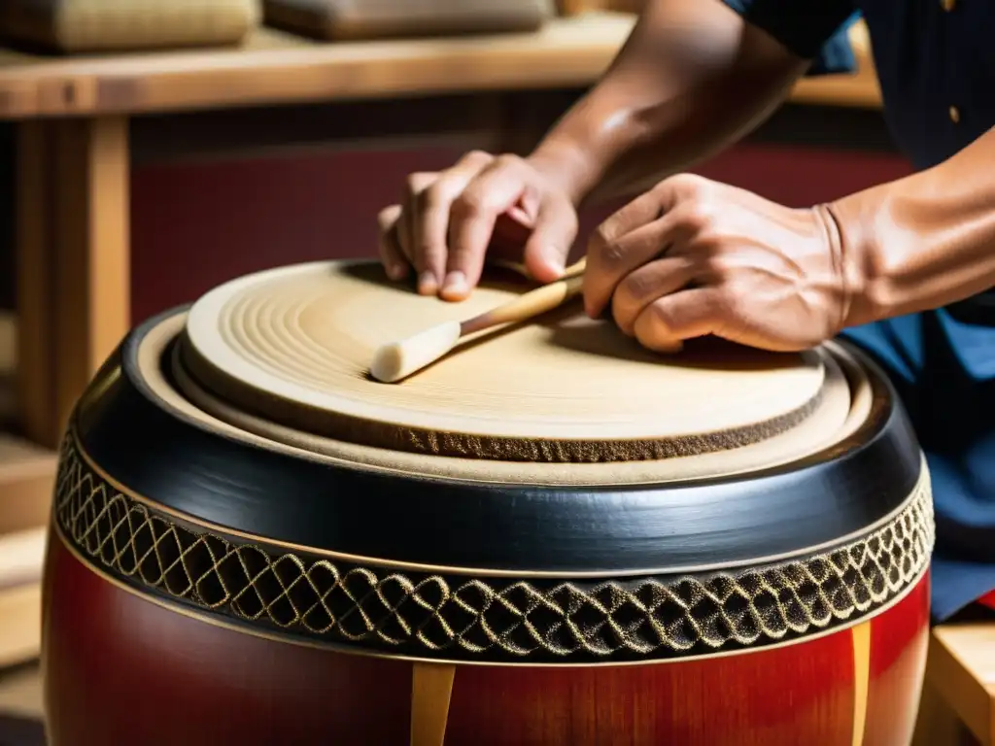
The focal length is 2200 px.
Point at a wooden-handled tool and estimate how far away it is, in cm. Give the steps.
Pixel: (452, 332)
Opposite edges: (370, 372), (583, 279)
Size in the image = sqrt((583 - 370)**2 + (372 - 279)**2) = 232 px
Actual size ~ 11.9 cm
Depth = focal length * actual size / size in the image = 2200 * 11.9 / 232 = 112.8 cm
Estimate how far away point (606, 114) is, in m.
1.440
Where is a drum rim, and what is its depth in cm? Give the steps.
Pixel: (491, 503)
Opposite edges: (85, 450), (897, 509)
Size in the image = sqrt((897 - 85)**2 + (509 - 450)**2) = 814 px
Actual size ~ 37.6 cm
Depth = focal length * actual size / size in the image = 2200 * 37.6 / 814 = 101.6 cm
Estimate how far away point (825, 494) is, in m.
1.052
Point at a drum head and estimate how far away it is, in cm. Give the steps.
Pixel: (484, 376)
Opposite edges: (185, 336), (841, 416)
Size in the image = sqrt((841 - 185)**2 + (416 - 336)**2) = 661 px
Actual size ~ 33.2 cm
Depth = focal length * actual size / size in the image = 2200 * 33.2 / 661 = 110.5 cm
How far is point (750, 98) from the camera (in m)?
1.502
